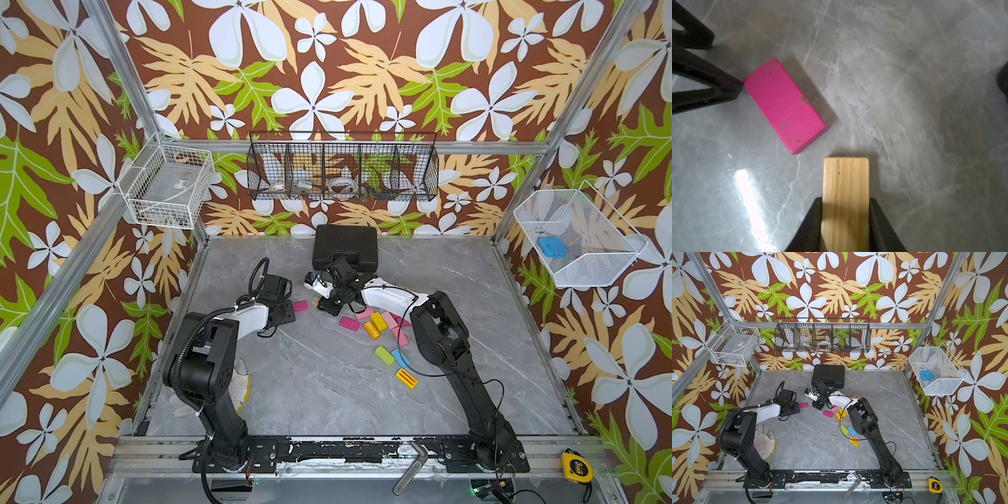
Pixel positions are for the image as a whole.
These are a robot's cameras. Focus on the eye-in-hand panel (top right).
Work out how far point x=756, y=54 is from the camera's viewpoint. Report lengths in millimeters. 119 mm
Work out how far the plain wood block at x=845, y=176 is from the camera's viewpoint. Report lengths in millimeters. 88 mm
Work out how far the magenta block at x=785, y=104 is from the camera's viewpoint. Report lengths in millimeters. 96 mm
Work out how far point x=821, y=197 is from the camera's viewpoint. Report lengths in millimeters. 94 mm
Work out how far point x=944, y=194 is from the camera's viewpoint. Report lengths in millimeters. 99 mm
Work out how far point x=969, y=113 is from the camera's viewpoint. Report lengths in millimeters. 108 mm
